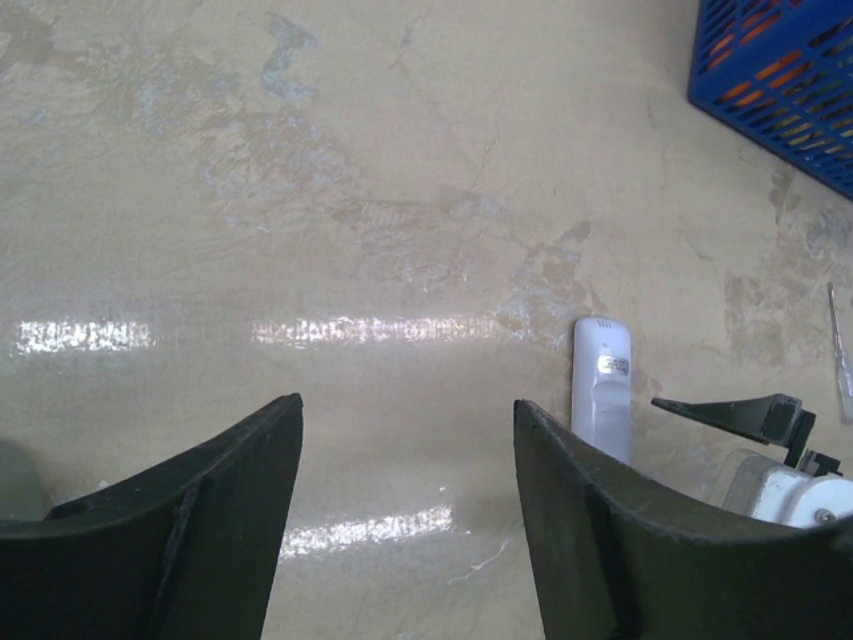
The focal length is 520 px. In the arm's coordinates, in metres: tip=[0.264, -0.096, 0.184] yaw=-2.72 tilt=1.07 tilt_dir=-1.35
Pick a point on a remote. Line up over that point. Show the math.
Remote: at (603, 400)
Where the gripper would land: (315, 417)
Error right in the picture: about 0.193 m
Error up in the picture: about 0.012 m
Picture right, in the arm's axes = (cos(yaw), sin(yaw)) = (cos(-2.72), sin(-2.72)) = (-0.912, -0.409)
Picture up, in the arm's axes = (-sin(yaw), cos(yaw)) = (0.409, -0.912)
Move = error right * picture right + error up * picture up = 0.193 * (-0.912, -0.409) + 0.012 * (0.409, -0.912) = (-0.171, -0.090) m
Target = tip + move = (0.264, -0.096) + (-0.171, -0.090) = (0.093, -0.186) m
Distance to move = sqrt((-0.171)^2 + (-0.090)^2) = 0.193 m
Lined up before moving (within 0.02 m)? 0.193 >= 0.02, so no
